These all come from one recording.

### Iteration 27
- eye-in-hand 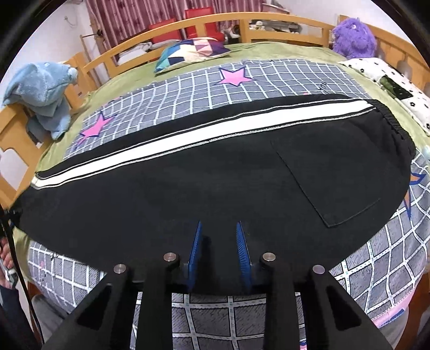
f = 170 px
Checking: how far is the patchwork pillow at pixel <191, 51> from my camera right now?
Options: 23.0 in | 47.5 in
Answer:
23.0 in

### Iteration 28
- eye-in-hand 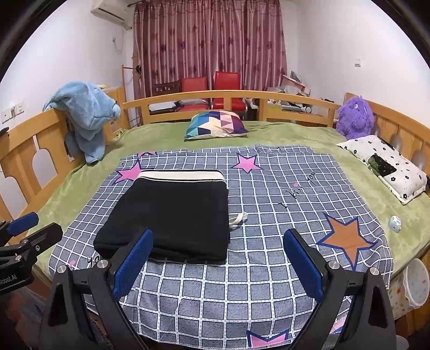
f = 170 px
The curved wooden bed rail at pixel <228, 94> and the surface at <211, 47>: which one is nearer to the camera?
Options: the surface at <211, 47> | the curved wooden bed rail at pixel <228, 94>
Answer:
the curved wooden bed rail at pixel <228, 94>
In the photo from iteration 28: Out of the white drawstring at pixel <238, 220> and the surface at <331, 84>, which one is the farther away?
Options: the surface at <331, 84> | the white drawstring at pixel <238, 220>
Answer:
the surface at <331, 84>
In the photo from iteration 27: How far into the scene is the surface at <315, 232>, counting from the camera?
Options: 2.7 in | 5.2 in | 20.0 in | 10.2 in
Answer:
5.2 in
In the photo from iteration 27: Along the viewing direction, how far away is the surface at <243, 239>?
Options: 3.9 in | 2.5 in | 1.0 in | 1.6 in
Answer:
3.9 in
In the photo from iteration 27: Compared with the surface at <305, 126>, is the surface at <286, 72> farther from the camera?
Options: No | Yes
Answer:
Yes
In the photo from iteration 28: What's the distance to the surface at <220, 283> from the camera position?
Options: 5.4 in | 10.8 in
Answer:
10.8 in
